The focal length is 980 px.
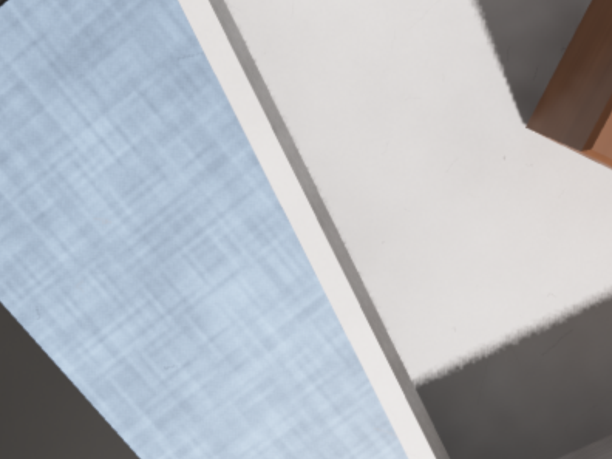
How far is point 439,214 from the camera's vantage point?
0.26m

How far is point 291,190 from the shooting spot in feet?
0.68

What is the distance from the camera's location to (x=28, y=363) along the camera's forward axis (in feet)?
0.89

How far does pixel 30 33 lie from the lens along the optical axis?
0.25 meters

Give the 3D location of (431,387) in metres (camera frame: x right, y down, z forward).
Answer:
(0.035, 0.044, 0.269)

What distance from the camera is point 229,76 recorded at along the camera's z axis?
0.20m

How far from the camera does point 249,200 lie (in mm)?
262

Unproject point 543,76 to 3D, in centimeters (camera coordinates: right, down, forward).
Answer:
(6.1, -3.9, 25.3)

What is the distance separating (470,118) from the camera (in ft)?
0.84

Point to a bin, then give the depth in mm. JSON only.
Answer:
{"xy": [560, 257], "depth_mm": 262}

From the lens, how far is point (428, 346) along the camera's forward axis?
26.7 centimetres
